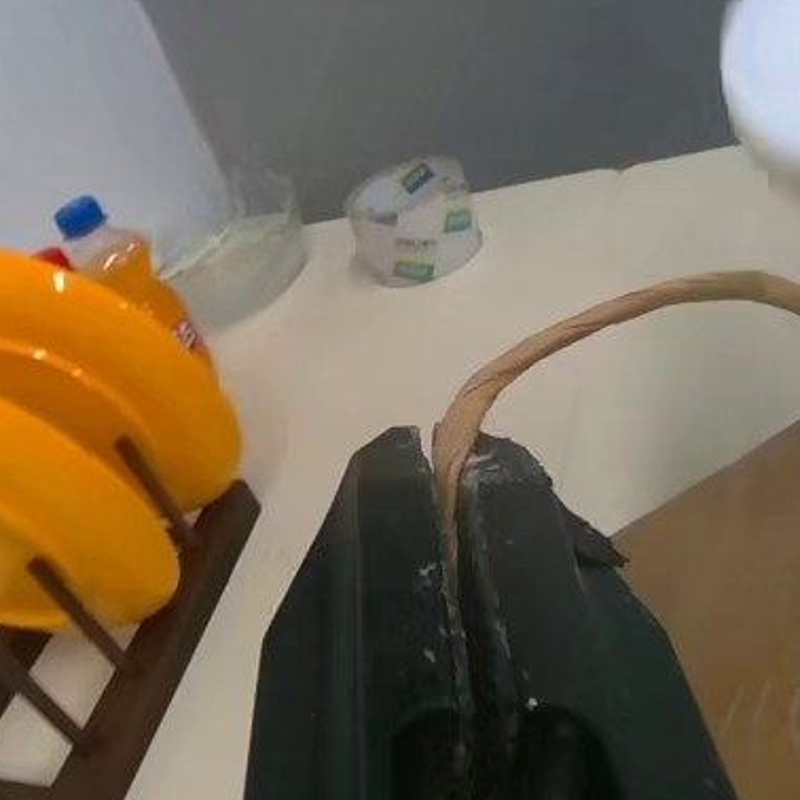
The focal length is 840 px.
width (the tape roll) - 8.7 centimetres
